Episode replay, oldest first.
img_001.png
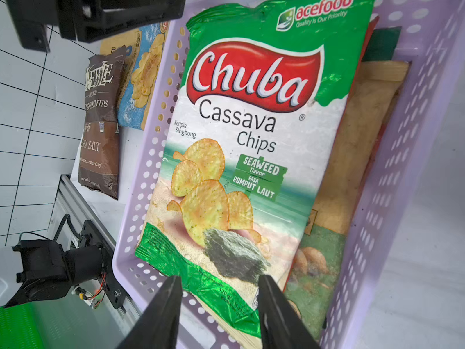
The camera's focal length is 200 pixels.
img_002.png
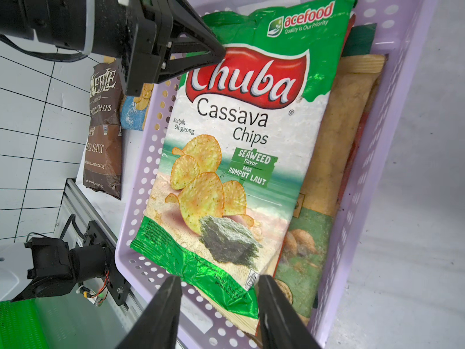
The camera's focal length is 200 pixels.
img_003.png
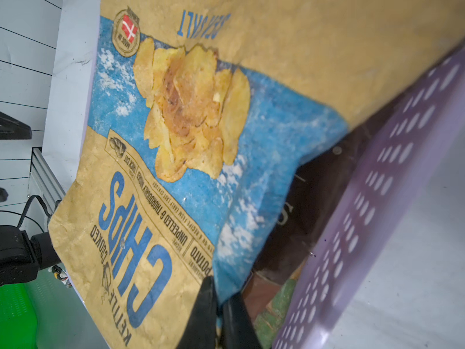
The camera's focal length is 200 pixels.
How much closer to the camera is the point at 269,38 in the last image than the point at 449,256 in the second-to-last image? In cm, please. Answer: 9.9cm
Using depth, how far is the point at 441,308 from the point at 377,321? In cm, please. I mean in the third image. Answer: 3.8cm
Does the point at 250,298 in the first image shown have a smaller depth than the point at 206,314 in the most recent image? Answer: no
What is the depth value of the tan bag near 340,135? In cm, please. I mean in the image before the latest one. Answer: 18.4cm
